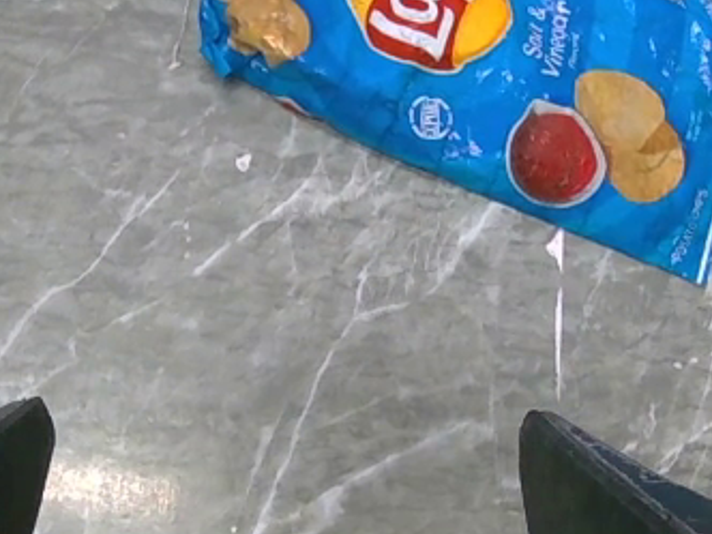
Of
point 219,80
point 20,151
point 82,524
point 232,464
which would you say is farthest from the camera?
point 219,80

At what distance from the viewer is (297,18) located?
432 mm

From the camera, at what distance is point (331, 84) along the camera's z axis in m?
0.436

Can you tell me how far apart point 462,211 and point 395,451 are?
0.138 metres

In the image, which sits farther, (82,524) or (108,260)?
(108,260)

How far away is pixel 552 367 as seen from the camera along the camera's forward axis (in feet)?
1.448

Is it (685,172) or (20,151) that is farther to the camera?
(685,172)

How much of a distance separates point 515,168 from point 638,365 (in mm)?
124

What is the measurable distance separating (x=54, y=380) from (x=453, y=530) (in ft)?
0.665

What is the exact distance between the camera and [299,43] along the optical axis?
16.90 inches

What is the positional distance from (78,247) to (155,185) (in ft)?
0.168

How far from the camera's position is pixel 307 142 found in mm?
459

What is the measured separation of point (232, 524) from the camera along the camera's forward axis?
0.378 m

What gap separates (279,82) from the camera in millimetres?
447

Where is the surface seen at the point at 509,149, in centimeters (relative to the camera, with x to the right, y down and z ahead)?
(8.1, -6.2, 45.6)

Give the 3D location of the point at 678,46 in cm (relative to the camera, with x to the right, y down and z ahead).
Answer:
(18.2, -12.4, 49.3)

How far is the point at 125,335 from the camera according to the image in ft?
1.310

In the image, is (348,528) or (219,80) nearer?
(348,528)

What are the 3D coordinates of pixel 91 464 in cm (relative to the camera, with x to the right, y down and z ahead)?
(-12.1, 9.0, 37.4)

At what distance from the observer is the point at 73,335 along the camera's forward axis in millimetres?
394

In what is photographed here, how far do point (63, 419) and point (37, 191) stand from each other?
0.117 m

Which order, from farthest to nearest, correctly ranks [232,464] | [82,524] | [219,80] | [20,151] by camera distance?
[219,80]
[20,151]
[232,464]
[82,524]

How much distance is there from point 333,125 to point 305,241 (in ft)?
0.219
